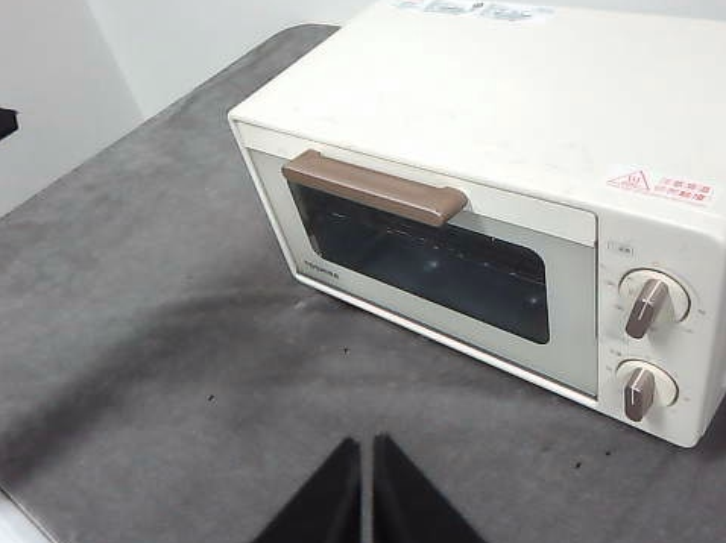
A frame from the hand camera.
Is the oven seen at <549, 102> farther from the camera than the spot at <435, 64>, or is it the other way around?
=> I'd go with the spot at <435, 64>.
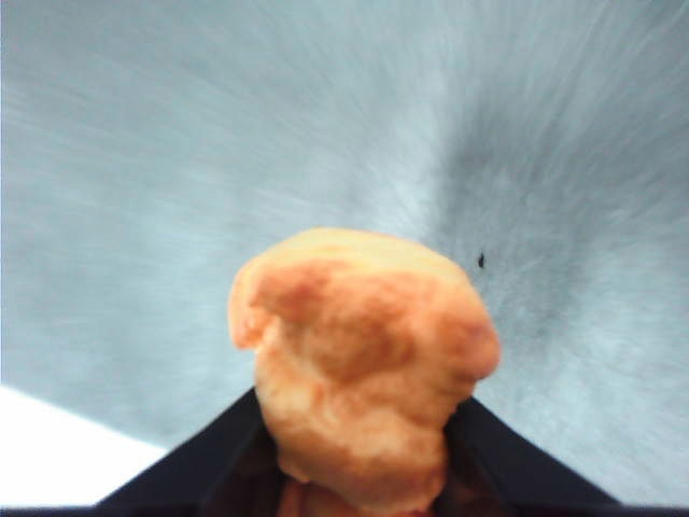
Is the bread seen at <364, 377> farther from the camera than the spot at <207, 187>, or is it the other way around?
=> I'd go with the spot at <207, 187>.
